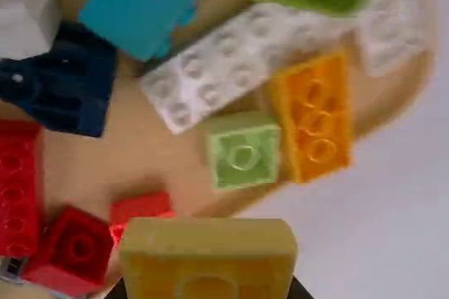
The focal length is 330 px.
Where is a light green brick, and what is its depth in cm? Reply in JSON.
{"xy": [242, 149], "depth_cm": 15.9}
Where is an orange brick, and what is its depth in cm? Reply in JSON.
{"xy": [315, 119], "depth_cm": 16.2}
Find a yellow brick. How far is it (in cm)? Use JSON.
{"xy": [210, 281], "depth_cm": 6.6}
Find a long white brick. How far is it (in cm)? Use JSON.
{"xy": [222, 64], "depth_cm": 14.6}
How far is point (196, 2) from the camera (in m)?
0.137
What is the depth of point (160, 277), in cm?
6.5
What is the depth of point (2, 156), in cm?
13.4
